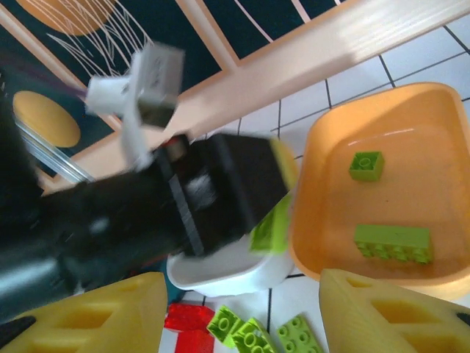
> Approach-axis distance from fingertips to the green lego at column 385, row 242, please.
approx. 14.7 centimeters
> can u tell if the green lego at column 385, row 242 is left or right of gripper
right
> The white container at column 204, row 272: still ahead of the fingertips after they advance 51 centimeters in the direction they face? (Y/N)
N
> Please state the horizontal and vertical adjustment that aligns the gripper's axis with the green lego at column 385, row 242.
right 13.8 centimeters and down 9.9 centimeters
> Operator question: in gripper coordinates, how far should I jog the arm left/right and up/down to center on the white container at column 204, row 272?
left 4.6 centimeters and down 22.7 centimeters
